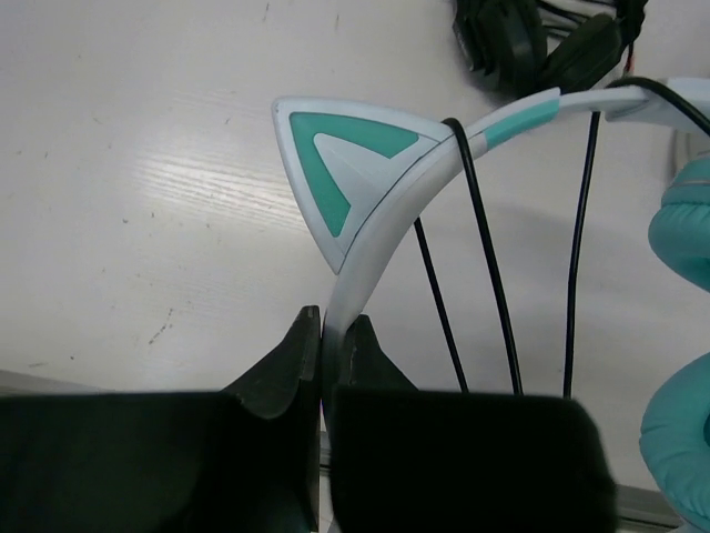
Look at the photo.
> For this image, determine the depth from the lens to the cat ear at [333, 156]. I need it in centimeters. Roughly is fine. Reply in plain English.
Its depth is about 12 centimeters.
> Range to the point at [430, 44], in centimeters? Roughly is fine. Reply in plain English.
Maybe 40 centimeters.
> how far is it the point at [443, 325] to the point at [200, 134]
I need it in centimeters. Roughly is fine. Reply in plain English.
Approximately 29 centimeters.
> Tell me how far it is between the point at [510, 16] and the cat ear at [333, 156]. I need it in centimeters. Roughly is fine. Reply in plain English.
It's about 30 centimeters.
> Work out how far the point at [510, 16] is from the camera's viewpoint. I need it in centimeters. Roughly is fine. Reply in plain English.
The point at [510, 16] sits about 33 centimeters away.
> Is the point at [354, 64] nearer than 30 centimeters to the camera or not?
nope
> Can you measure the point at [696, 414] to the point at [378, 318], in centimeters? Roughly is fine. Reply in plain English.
It comes to 29 centimeters.
